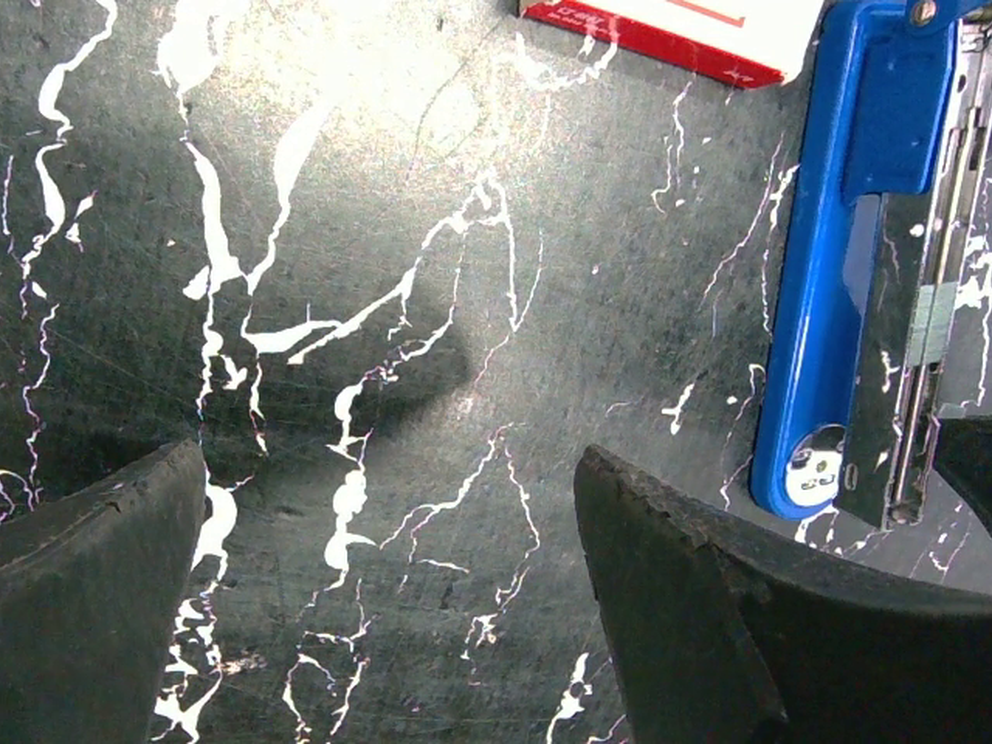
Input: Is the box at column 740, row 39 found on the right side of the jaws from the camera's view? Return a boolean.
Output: true
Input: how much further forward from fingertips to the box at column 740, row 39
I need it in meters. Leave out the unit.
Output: 0.073
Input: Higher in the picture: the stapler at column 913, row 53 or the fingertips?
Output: the stapler at column 913, row 53
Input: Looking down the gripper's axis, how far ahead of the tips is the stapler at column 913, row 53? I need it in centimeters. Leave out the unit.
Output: 7.9
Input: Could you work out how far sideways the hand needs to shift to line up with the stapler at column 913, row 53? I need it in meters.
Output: right by 0.126
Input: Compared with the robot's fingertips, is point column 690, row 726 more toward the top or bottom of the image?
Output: bottom
